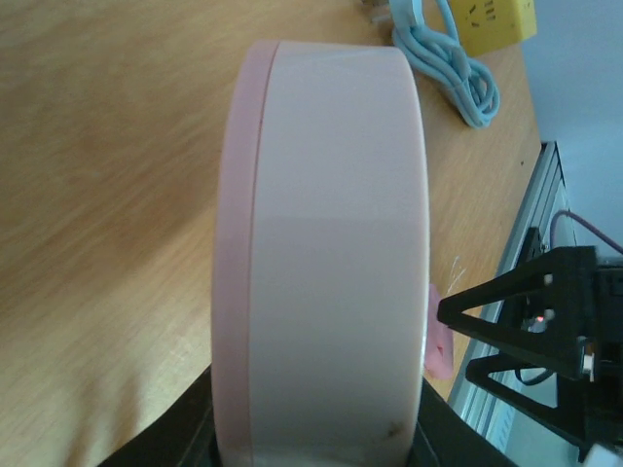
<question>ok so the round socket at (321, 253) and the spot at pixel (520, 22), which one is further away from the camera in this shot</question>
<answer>The spot at pixel (520, 22).</answer>
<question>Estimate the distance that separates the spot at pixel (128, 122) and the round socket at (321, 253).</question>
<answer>13.0 cm.</answer>
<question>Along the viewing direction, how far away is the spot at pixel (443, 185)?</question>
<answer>35.2 cm.</answer>
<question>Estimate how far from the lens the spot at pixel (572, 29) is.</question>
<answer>53.4 cm.</answer>
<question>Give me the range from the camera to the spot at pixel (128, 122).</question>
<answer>15.3 cm.</answer>
